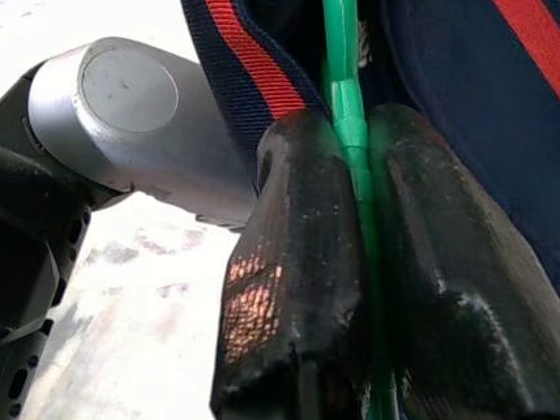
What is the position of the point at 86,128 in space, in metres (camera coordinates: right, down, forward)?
(-0.091, -0.039, 0.250)

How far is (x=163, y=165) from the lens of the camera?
27.0 cm

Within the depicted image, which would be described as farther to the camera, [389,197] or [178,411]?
[178,411]

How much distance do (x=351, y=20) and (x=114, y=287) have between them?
3.353 feet

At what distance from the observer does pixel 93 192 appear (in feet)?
0.91

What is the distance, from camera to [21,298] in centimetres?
21.6

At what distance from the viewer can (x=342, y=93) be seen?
90mm

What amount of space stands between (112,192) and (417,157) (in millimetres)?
240

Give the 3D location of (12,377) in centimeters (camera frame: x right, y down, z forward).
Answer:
(-10.8, 6.7, 22.2)

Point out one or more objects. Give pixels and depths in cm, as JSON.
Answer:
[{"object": "thin green bar", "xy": [340, 110], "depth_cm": 9.0}]

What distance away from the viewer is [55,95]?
0.25 metres

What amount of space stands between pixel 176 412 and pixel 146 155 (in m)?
0.73

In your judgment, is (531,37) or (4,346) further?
(4,346)

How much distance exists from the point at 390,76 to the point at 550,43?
0.315ft

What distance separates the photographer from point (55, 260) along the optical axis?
243 mm

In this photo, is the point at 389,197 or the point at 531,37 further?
the point at 531,37

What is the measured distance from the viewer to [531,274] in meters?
0.06

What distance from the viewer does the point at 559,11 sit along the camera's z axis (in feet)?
0.56
